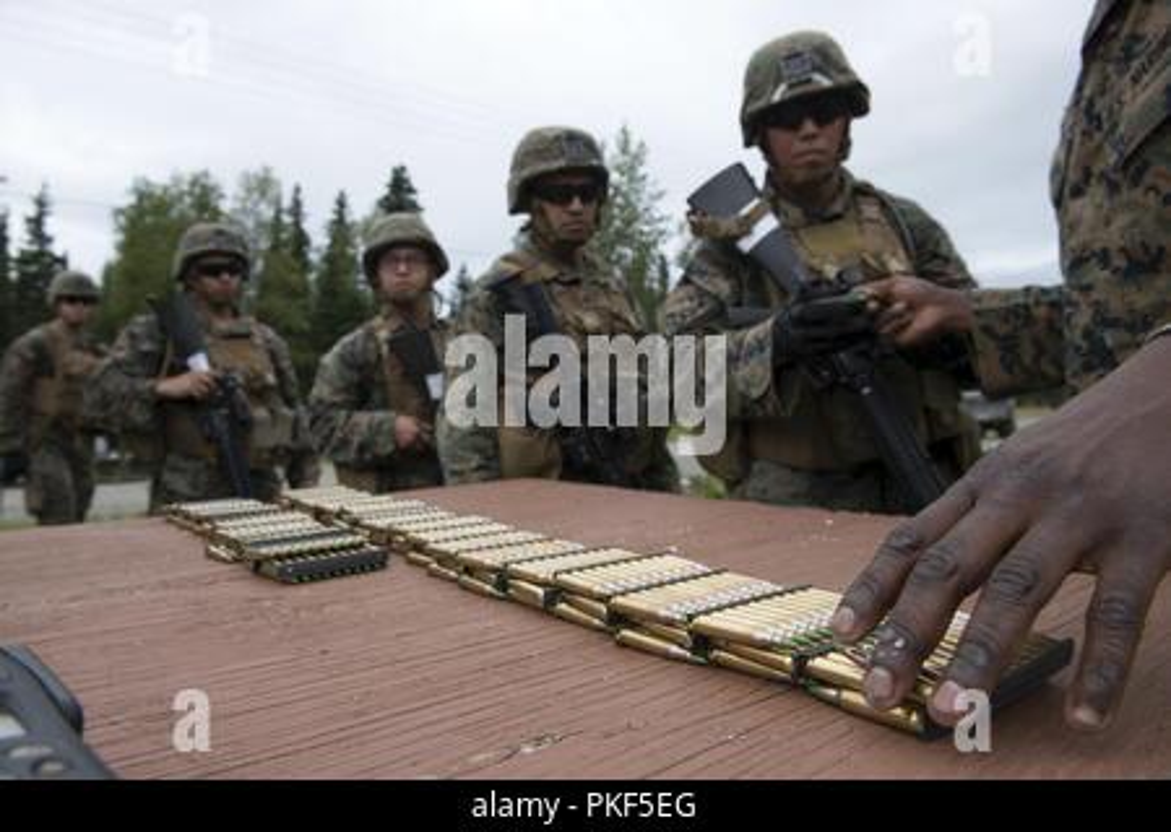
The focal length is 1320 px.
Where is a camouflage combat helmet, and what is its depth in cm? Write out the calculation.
Pixel: (797, 76)
Edge pixels: (745, 92), (849, 63)
Span in pixels = √((849 − 745)² + (92 − 63)²) = 108 px
Real span ≈ 21.4 cm
Distance from the camera = focal length × real span ÷ span in pixels = 1320 × 21.4 ÷ 108 = 261.6 cm
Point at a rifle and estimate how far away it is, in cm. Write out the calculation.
Pixel: (841, 362)
Edge pixels: (719, 172), (938, 497)
Span in pixels = √((938 − 719)² + (497 − 172)²) = 392 px
Real span ≈ 67.0 cm
Distance from the camera = focal length × real span ÷ span in pixels = 1320 × 67.0 ÷ 392 = 225.6 cm
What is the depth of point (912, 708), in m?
1.234
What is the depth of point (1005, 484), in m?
1.243
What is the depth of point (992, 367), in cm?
222.7
